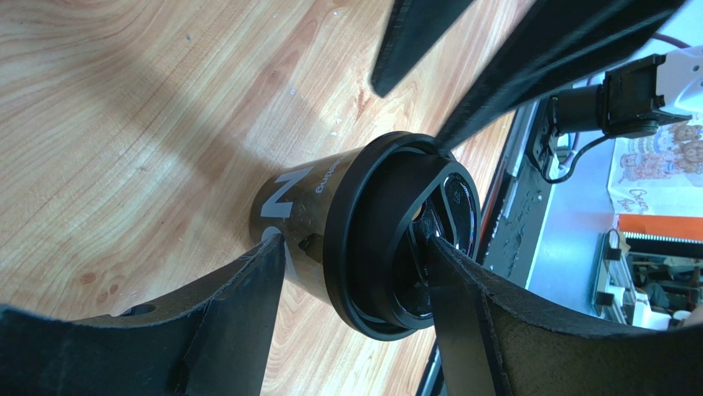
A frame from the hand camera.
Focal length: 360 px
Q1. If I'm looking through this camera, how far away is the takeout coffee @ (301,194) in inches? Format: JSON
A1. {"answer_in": 6.3}

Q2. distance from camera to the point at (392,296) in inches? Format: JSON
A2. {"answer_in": 5.1}

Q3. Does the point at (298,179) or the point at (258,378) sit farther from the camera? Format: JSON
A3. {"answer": "point at (298,179)"}

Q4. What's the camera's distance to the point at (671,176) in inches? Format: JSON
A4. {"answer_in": 28.2}

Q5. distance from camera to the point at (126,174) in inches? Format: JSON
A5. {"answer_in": 6.4}

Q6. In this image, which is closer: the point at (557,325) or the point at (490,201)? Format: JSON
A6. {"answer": "point at (557,325)"}

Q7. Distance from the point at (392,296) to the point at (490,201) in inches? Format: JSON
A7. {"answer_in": 12.9}

